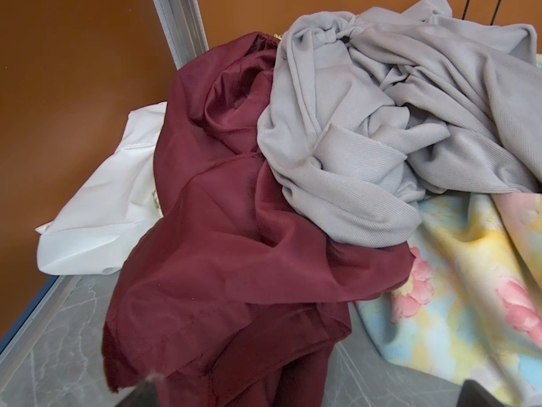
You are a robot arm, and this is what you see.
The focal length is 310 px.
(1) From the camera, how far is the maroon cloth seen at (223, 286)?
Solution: about 15.0 centimeters
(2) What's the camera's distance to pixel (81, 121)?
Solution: about 34.7 centimeters
